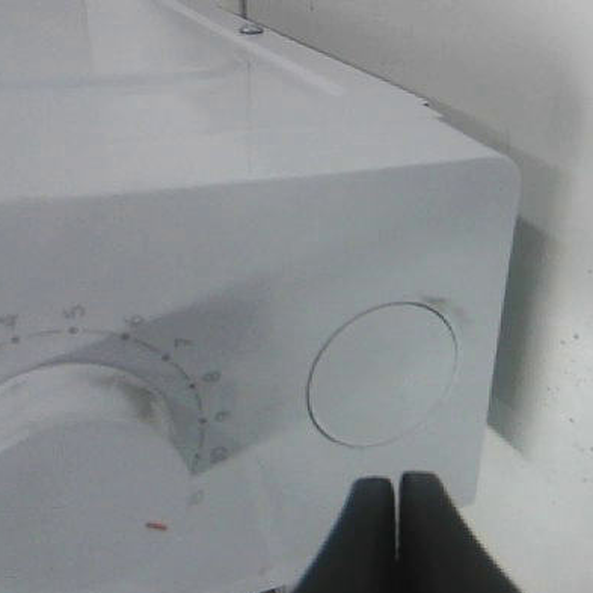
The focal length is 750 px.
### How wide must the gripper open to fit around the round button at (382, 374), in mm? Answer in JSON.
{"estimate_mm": 35}

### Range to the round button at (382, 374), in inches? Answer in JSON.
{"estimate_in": 6.2}

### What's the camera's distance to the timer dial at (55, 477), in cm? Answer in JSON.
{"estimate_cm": 11.7}

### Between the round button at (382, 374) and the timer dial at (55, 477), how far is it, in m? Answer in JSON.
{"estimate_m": 0.067}

